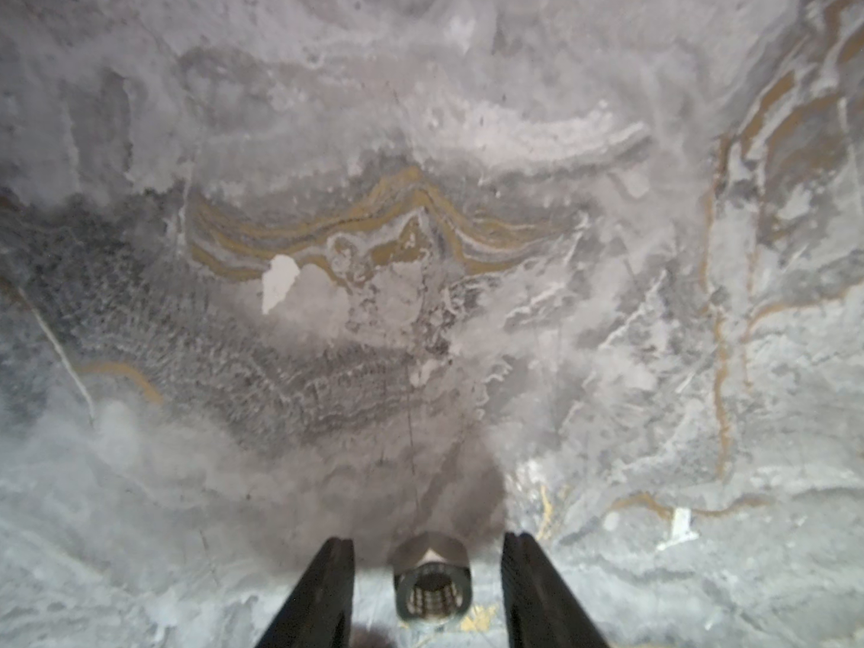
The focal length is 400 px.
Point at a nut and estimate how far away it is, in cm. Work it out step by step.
Position in the image: (432, 558)
Edges: (393, 581), (469, 572)
Span in pixels = √((469 − 393)² + (581 − 572)²) = 77 px
Physical span ≈ 1.9 cm
Depth = focal length × physical span / span in pixels = 400 × 1.9 / 77 = 9.9 cm
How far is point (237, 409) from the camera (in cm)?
9.0
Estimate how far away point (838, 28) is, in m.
0.085
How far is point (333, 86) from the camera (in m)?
0.080
